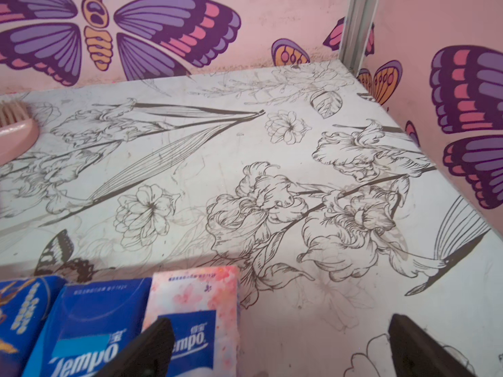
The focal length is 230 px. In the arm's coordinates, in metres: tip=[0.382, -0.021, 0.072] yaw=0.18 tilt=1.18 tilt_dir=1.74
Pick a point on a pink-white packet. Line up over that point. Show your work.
Pink-white packet: pixel (193, 296)
Going straight down, the gripper lands at: (280, 357)
Error right in the image ≈ -0.053 m
Error up in the image ≈ 0.024 m
Image right, in the arm's axes = (cos(yaw), sin(yaw)) = (cos(0.18), sin(0.18)) = (0.984, 0.179)
Image up, in the arm's axes = (-sin(yaw), cos(yaw)) = (-0.179, 0.984)
Move = error right × image right + error up × image up = -0.053 × (0.984, 0.179) + 0.024 × (-0.179, 0.984) = (-0.056, 0.014) m
Target = tip + move = (0.382, -0.021) + (-0.056, 0.014) = (0.326, -0.007) m
Length of the move = √((-0.056)² + 0.014²) = 0.058 m
Already lined up (within 0.02 m)? 0.058 ≥ 0.02, so no
